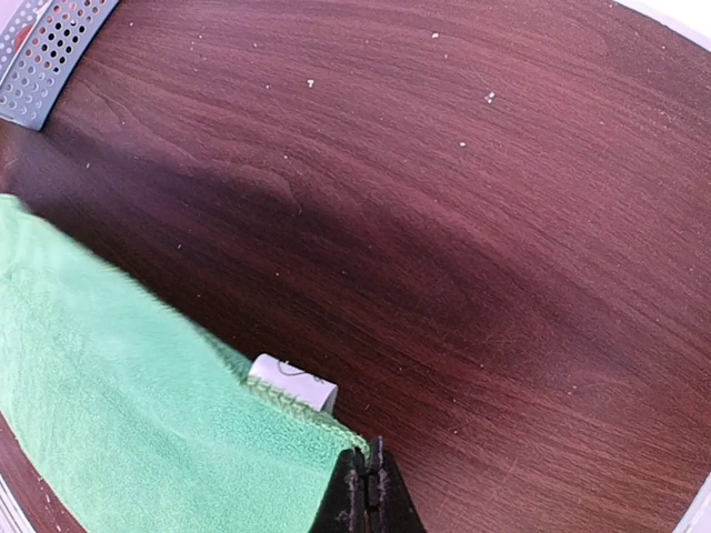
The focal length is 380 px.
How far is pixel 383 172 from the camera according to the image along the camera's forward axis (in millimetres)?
201

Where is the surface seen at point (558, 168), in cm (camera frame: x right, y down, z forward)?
(10.5, -5.1, 17.8)

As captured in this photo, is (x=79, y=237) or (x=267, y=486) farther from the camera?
(x=79, y=237)

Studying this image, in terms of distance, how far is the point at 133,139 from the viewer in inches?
10.25

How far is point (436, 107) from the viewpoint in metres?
0.20

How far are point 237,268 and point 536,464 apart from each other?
0.644 ft

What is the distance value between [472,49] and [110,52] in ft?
1.23

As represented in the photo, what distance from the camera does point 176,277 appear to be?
225 mm

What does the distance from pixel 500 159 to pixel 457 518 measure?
0.19 m

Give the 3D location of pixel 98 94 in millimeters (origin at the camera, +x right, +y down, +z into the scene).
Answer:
(-268, -173, 293)

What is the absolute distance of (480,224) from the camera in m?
0.18

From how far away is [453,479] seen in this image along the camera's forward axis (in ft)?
0.54

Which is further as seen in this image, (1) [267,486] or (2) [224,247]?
(2) [224,247]

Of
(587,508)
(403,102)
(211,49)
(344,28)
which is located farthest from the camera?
(211,49)

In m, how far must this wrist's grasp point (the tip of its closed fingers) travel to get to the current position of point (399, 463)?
0.10

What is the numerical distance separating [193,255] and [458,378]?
17.2 centimetres

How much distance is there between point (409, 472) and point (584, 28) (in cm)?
29.1

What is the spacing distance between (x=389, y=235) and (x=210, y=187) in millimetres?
123

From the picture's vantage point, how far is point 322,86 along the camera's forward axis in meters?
0.22

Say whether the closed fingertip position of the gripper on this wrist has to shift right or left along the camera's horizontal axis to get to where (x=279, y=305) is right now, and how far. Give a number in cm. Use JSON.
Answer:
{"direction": "left", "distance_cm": 4.6}

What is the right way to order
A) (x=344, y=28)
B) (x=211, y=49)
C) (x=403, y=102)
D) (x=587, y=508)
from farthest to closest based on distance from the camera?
(x=211, y=49) → (x=344, y=28) → (x=403, y=102) → (x=587, y=508)

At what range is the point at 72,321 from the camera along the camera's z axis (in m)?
0.24

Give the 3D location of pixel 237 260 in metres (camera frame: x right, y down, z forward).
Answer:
(-0.073, -0.002, 0.214)

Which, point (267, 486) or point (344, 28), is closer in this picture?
point (267, 486)

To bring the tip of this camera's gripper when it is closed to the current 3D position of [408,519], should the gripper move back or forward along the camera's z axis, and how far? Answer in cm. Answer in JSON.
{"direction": "back", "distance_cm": 3.2}

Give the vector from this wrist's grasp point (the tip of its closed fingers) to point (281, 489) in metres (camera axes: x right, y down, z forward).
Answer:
(-0.045, 0.068, 0.085)

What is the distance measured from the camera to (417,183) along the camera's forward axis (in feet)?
0.64
